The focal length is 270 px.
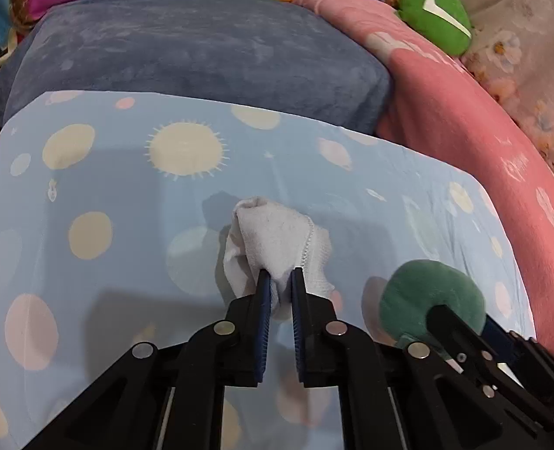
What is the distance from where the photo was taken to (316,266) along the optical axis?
13.5 centimetres

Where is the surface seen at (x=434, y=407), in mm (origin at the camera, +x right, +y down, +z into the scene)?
(37, 45, 45)

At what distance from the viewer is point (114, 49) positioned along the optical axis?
23.0 cm

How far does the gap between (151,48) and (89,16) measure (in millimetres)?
212

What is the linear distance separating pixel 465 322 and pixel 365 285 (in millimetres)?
81

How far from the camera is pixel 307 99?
1.368 feet

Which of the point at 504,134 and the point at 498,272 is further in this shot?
the point at 504,134

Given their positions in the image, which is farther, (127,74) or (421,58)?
(421,58)

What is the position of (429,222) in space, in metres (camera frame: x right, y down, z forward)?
(0.156, -0.001, 0.243)

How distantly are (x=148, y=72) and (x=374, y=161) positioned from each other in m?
0.28

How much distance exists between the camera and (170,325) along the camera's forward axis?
137 millimetres

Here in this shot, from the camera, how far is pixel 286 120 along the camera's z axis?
252mm

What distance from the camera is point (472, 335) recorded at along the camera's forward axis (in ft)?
0.33

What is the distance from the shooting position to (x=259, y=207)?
0.14 m

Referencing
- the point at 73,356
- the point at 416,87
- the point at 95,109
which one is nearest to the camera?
the point at 73,356

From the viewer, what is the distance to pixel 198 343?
2.76 inches

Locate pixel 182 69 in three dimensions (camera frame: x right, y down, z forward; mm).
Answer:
(-115, -185, 269)

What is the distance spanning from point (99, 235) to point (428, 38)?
1.14 meters

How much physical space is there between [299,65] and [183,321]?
0.40m

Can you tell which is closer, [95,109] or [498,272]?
[95,109]

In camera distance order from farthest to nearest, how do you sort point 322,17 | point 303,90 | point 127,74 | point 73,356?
point 322,17 > point 303,90 > point 127,74 > point 73,356

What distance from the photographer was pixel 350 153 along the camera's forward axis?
0.834 feet

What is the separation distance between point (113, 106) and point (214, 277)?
0.616ft
